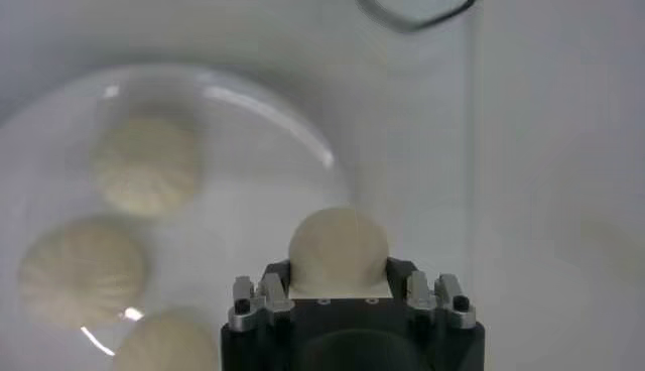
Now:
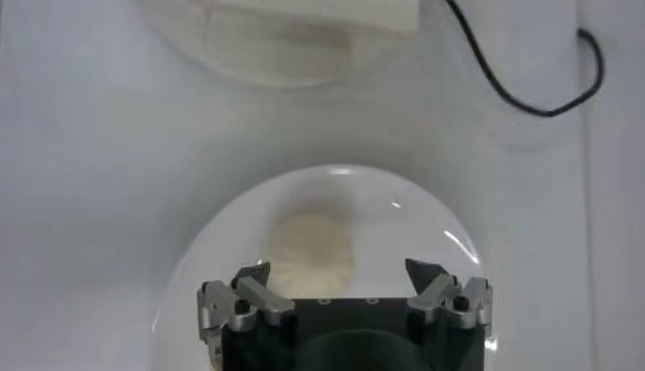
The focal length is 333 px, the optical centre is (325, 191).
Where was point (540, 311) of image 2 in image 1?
[414, 245]
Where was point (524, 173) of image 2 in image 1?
[405, 105]
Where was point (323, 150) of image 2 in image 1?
[174, 55]
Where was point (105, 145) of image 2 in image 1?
out of view
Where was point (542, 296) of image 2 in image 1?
[417, 231]
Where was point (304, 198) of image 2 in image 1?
[142, 100]
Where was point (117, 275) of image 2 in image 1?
out of view
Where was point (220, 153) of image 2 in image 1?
[43, 44]
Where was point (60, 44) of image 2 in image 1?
out of view
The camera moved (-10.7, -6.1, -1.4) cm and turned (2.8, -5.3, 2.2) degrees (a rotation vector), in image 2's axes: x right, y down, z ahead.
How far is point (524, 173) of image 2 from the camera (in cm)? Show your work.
Same point in image 1: (405, 105)
Lens distortion: small
With the camera's turn undone = (405, 105) rotated by (-2.8, 5.3, -2.2) degrees = (434, 116)
Parallax in x = 434 - 524 = -90 px
Pixels from centre = 434 - 325 = 109 px
Depth = (focal length × move right - pixels from centre × move ahead) / parallax = (333 × (-10.7) - 109 × (-1.4)) / (-90) = (-3563.1 - (-152.6)) / (-90) = -3410.5 / (-90) = 37.9 cm
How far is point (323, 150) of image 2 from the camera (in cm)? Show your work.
Same point in image 1: (174, 55)
Lens distortion: small
With the camera's turn undone = (174, 55) rotated by (-2.8, 5.3, -2.2) degrees = (208, 83)
Parallax in x = 208 - 323 = -115 px
Pixels from centre = 208 - 325 = -117 px
Depth = (focal length × move right - pixels from centre × move ahead) / parallax = (333 × (-10.7) - (-117) × (-1.4)) / (-115) = (-3563.1 - 163.8) / (-115) = -3726.9 / (-115) = 32.4 cm
